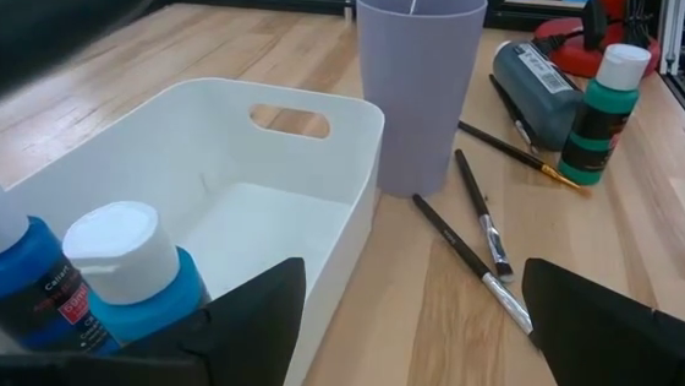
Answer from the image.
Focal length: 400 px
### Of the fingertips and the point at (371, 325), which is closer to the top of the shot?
the fingertips

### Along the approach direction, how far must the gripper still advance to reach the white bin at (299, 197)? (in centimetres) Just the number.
17.4

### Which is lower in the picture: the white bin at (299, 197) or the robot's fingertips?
the robot's fingertips

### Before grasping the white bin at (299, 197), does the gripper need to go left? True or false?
true

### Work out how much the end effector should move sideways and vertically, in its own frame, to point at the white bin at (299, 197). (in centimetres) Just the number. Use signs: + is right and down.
(-7.4, 4.0)

